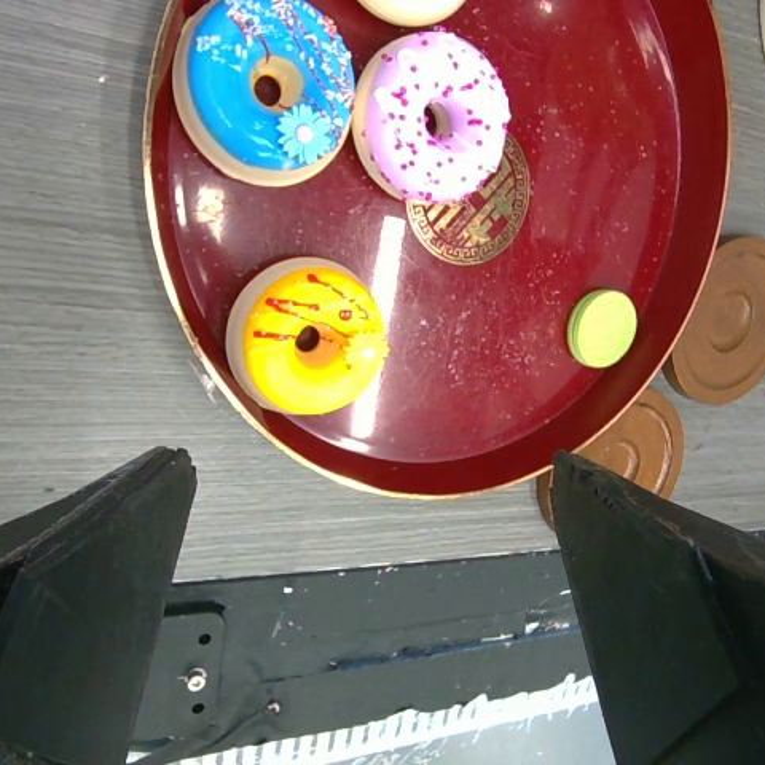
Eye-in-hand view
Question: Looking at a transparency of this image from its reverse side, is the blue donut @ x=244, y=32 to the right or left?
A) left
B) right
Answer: B)

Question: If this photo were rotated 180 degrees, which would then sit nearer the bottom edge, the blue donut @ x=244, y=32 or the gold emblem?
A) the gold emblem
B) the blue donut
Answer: B)

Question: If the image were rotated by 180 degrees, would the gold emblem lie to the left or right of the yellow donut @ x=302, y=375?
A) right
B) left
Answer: B)

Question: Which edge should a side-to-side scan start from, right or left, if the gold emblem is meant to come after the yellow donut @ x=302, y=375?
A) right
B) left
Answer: B)

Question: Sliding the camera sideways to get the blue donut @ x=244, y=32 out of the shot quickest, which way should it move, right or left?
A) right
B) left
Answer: A)

